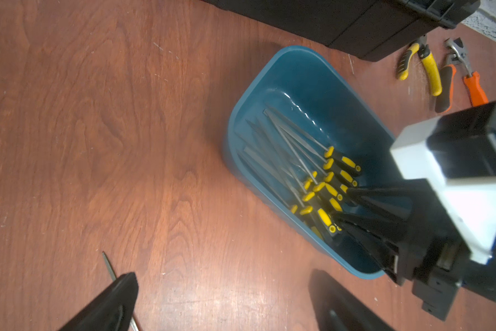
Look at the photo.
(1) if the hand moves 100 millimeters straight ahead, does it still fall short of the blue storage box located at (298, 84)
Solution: Yep.
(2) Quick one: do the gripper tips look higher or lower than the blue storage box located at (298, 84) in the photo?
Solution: The gripper tips are lower in the photo.
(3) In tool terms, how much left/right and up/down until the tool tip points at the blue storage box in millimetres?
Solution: About 98 millimeters to the right and 71 millimeters up.
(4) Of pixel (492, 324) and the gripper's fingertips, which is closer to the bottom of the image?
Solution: Pixel (492, 324) is nearer the bottom of the image than the gripper's fingertips.
